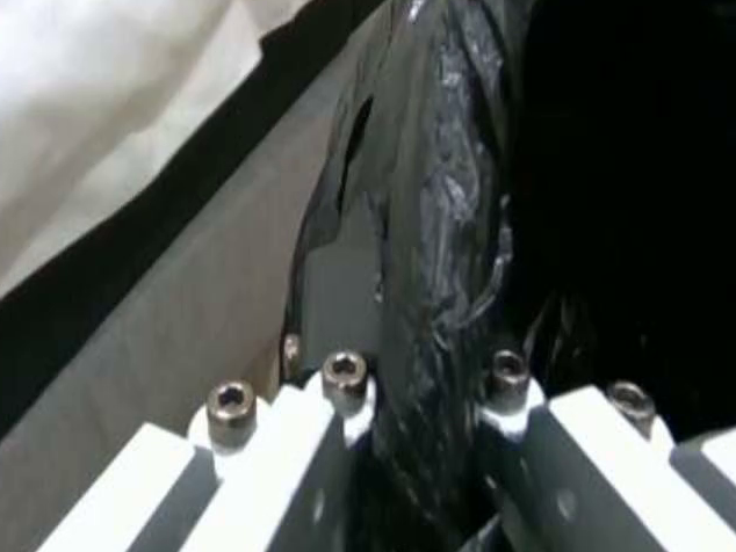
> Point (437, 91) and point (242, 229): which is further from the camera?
point (242, 229)
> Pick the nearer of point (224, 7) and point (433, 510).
point (433, 510)
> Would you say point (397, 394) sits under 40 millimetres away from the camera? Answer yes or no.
no
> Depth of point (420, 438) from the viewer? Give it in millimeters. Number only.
94
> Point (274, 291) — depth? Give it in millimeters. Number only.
565
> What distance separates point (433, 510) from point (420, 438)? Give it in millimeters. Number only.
9
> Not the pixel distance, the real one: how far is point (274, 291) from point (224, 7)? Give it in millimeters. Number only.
268
